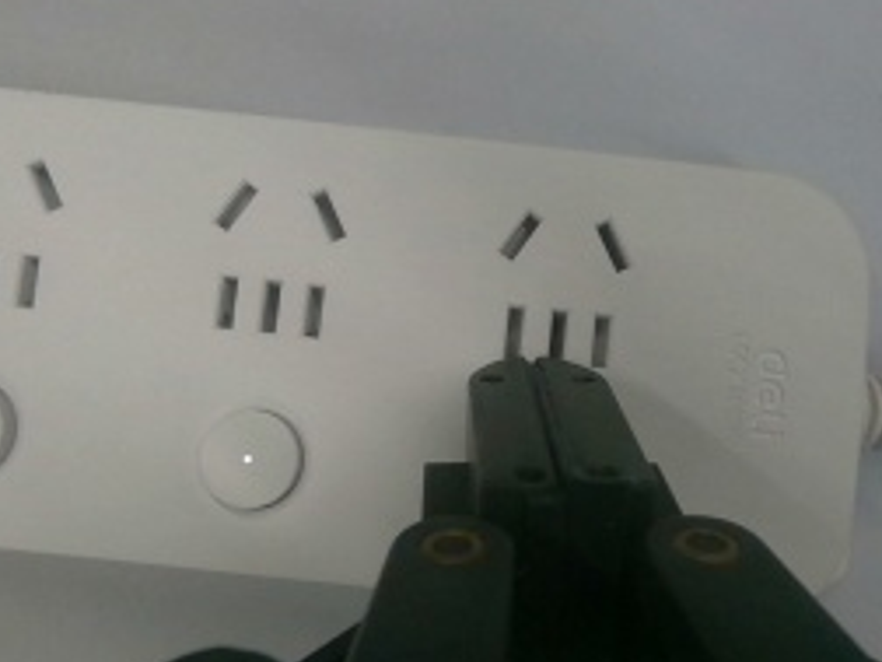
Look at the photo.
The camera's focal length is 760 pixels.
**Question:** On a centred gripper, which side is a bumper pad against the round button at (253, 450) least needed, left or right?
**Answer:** right

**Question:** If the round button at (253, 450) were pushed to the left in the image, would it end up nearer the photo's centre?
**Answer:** no

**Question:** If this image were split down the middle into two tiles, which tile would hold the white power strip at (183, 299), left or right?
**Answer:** left

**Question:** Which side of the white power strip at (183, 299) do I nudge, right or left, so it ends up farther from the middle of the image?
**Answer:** right

